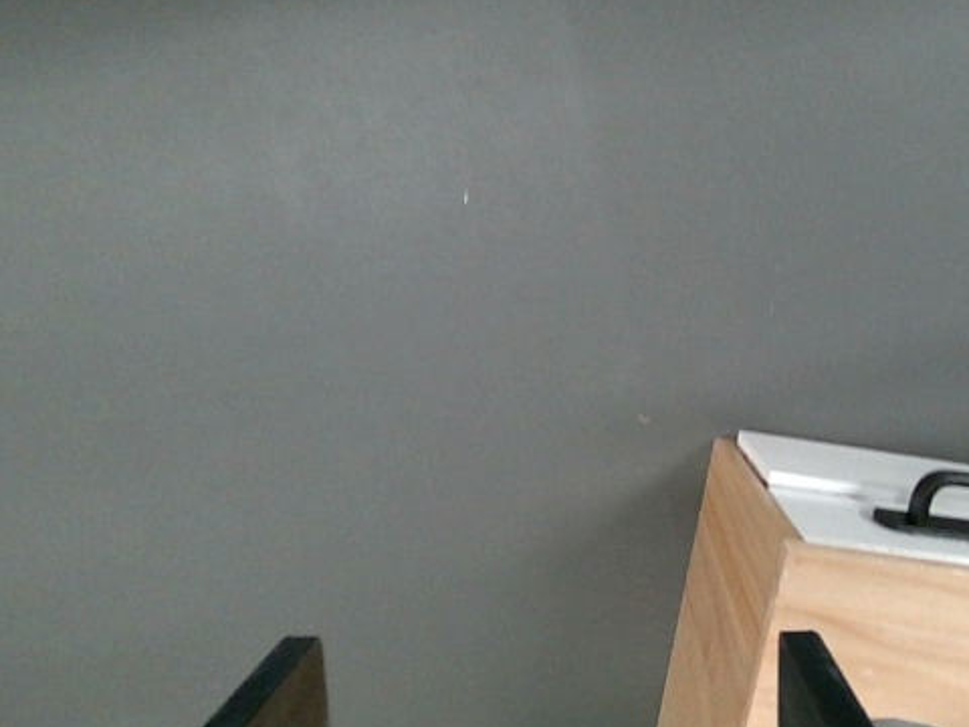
<question>Side of the oak-grain box at pixel 961,685 with respect to the end effector: left or right?</question>
<answer>right</answer>
<question>How far forward along the gripper's axis does the oak-grain box at pixel 961,685 sit relative to the gripper's fingertips? Roughly is fine. Say it as you would aloud.</question>
<answer>twenty-three centimetres</answer>
<question>How much do I need to move up or down, in my own frame, to center the gripper on the oak-grain box at pixel 961,685? Roughly is fine. Say it as you would aloud.</question>
<answer>down by eleven centimetres</answer>
